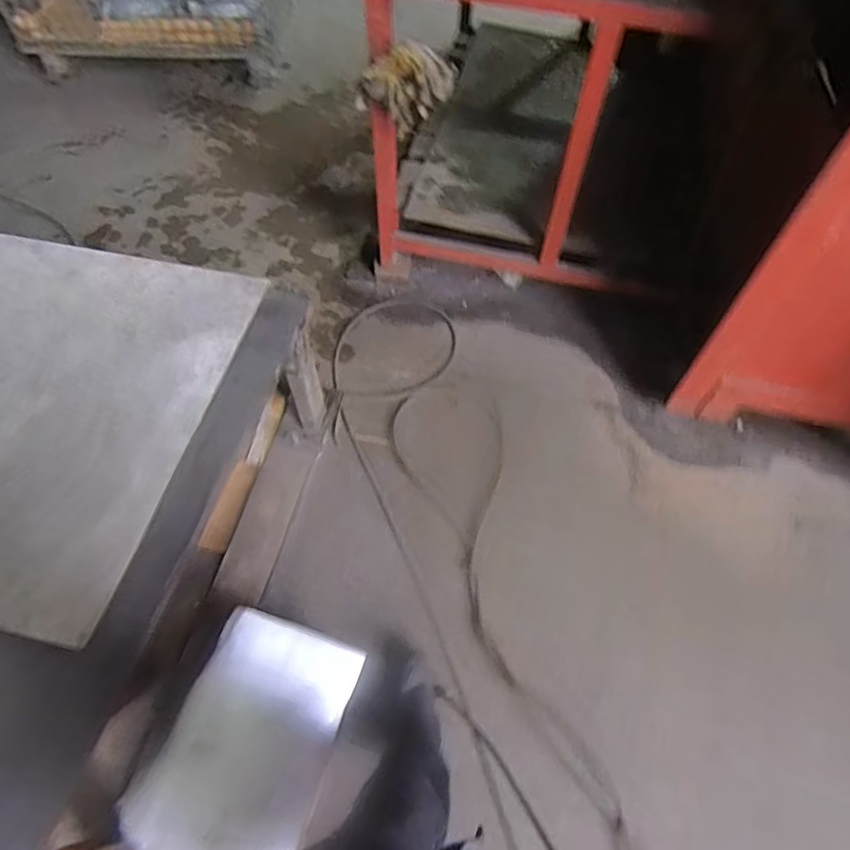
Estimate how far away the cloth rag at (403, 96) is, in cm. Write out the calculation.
Opposite edges: (423, 44), (360, 111)
Real span ≈ 20.6 cm
Span in the image = √((423 - 360)² + (111 - 44)²) = 92 px
Focal length ≈ 590 px
Distance = focal length · real span / span in the image = 590 · 20.6 / 92 = 132.1 cm
